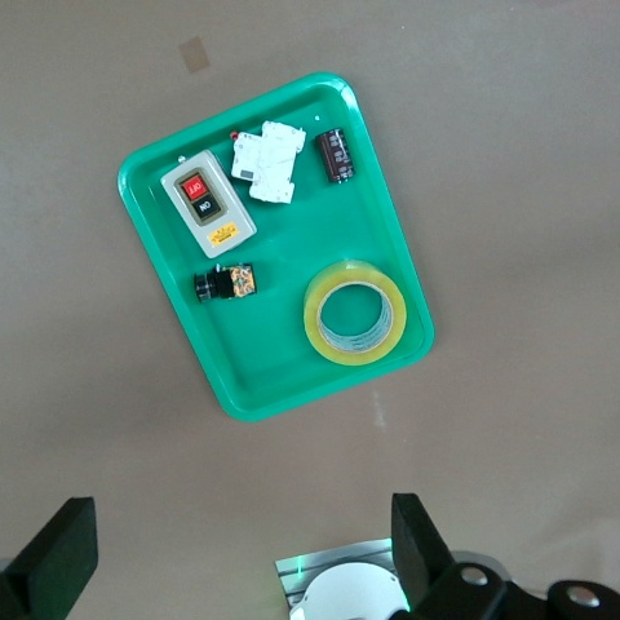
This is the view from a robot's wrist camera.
With respect to the fingers, the tape located at (358, 349) is located on the right.
The approach-axis offset between the TCP and the tape located at (358, 349) is 40.1 centimetres.
The green tray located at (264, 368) is located 44.3 centimetres from the end effector's fingertips.
